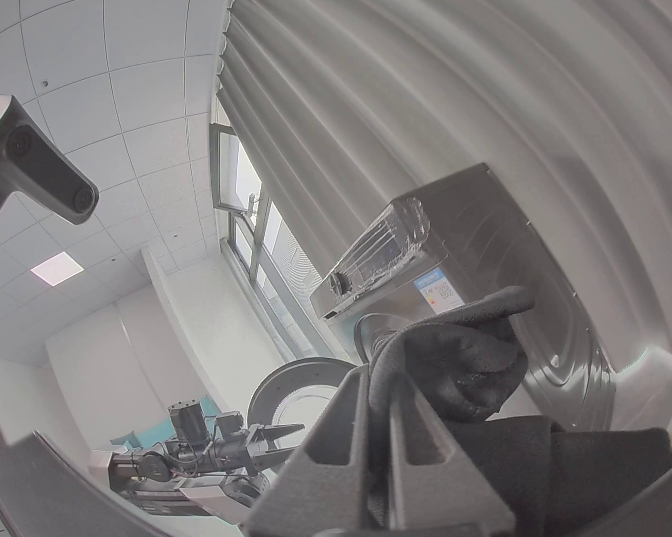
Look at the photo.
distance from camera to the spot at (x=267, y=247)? approx. 10 feet
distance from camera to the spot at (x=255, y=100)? approx. 4 feet
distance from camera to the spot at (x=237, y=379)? approx. 12 feet
